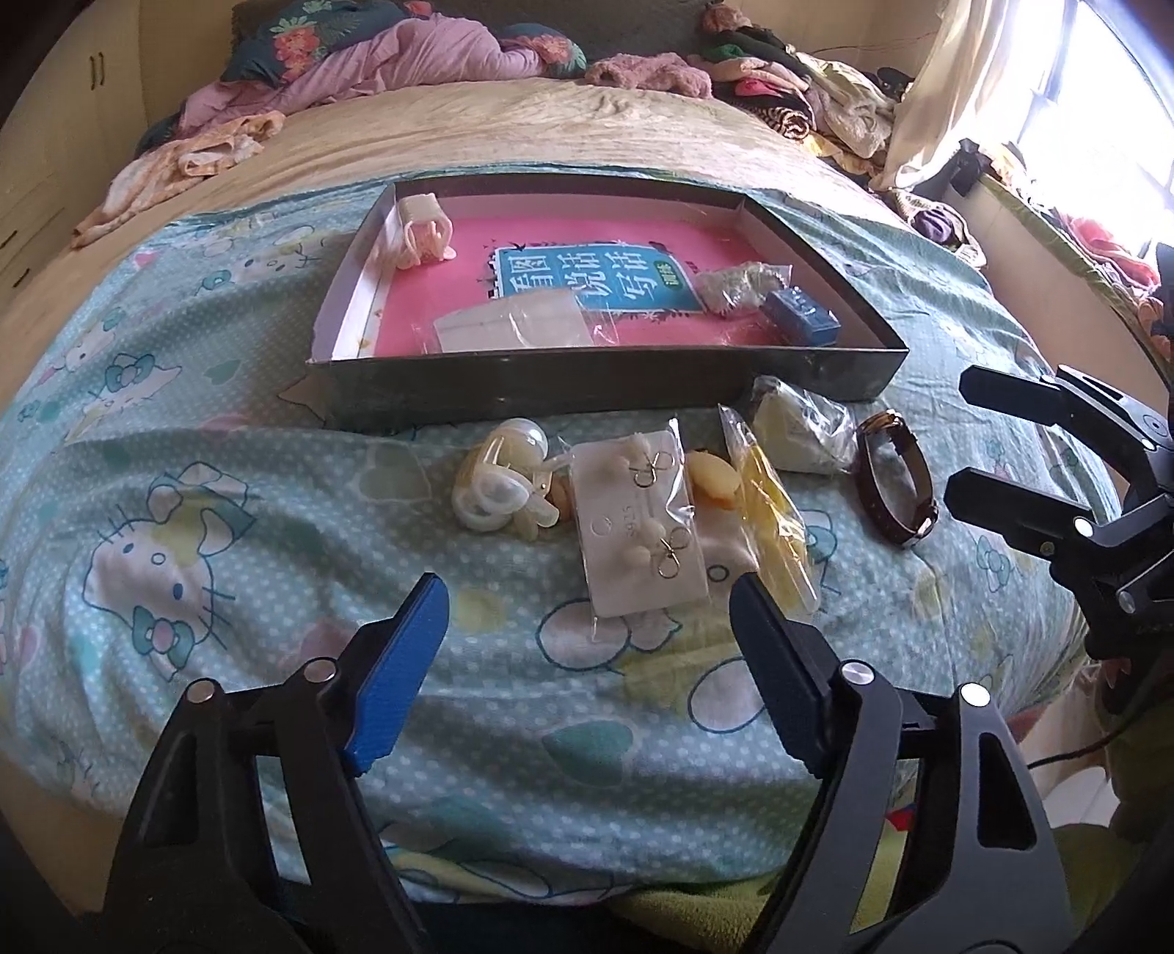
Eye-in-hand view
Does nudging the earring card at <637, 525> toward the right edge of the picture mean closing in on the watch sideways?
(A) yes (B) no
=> (A) yes
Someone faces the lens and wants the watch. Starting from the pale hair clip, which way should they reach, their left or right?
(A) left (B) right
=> (A) left
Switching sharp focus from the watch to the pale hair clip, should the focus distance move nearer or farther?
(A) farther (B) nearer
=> (B) nearer
